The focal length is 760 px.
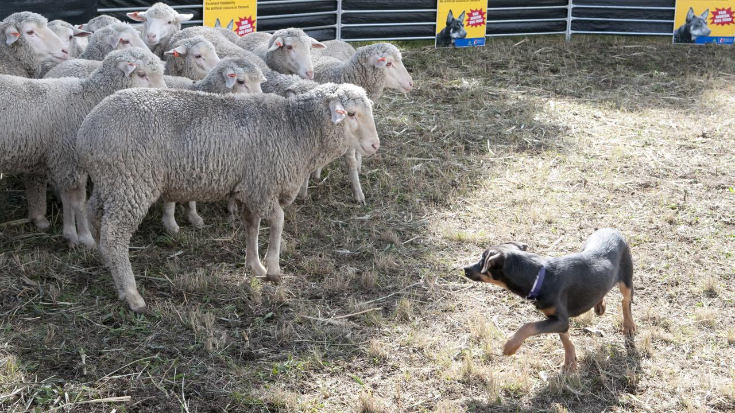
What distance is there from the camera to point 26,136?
208 inches

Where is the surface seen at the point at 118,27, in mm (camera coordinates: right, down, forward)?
(-2197, -1580, 6648)

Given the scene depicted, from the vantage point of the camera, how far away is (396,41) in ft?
38.0

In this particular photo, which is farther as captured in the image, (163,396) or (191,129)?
(191,129)

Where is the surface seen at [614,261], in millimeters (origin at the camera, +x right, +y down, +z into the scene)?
(1442, 321, 4414)

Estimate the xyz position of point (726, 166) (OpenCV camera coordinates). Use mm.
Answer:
(3538, -399, 7438)

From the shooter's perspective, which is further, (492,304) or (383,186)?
(383,186)

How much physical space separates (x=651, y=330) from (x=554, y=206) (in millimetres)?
1961

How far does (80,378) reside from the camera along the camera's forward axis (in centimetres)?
412

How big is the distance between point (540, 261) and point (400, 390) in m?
1.06

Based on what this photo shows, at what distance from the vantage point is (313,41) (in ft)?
24.1

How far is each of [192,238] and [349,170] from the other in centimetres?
163

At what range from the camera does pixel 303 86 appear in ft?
19.6

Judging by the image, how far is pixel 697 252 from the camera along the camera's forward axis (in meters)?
5.81

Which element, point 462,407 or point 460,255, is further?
point 460,255

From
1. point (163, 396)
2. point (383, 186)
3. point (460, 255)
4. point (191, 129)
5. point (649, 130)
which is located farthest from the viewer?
point (649, 130)

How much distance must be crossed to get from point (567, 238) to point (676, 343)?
1.48 metres

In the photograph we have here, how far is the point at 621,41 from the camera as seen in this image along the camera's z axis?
11.8 meters

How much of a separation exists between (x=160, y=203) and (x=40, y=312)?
5.72 feet

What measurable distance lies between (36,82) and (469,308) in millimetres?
3485

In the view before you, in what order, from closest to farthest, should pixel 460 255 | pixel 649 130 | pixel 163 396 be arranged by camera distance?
pixel 163 396 → pixel 460 255 → pixel 649 130

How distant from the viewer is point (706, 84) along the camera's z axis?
10062 millimetres

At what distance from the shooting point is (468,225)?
20.8 ft
